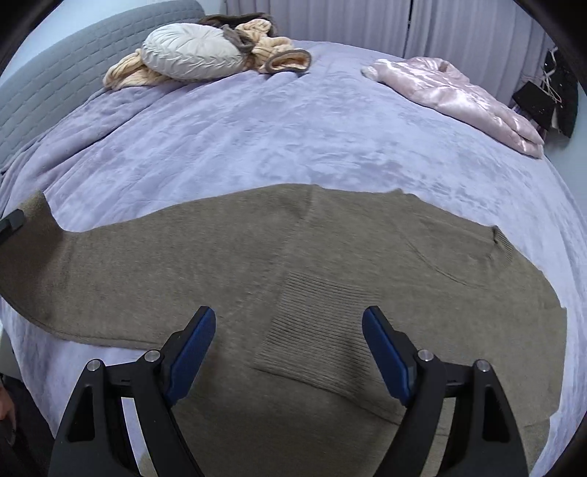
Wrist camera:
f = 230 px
Of the point at [385, 148] and the point at [452, 185], the camera is closer to the point at [452, 185].
A straight line from the point at [385, 148] to the point at [438, 195] would be 99 millimeters long.
Going straight from the point at [452, 185] to the point at [224, 381] covers 328 millimeters.
